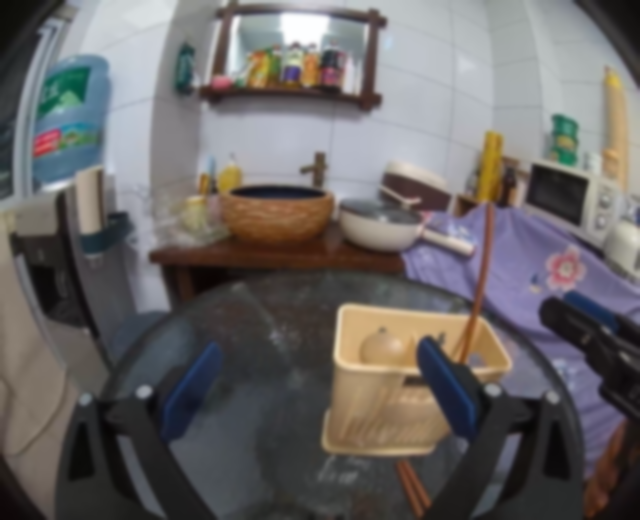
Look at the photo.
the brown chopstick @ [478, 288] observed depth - 8 inches
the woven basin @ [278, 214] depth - 26 inches
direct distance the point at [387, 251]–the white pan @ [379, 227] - 4 inches
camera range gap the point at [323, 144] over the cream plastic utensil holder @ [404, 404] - 32 inches
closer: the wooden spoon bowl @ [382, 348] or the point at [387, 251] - the wooden spoon bowl @ [382, 348]
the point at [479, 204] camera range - 36 inches
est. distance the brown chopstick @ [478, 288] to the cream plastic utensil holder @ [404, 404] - 5 inches
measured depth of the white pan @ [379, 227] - 27 inches
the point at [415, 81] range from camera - 33 inches
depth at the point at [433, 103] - 35 inches
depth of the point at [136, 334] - 25 inches
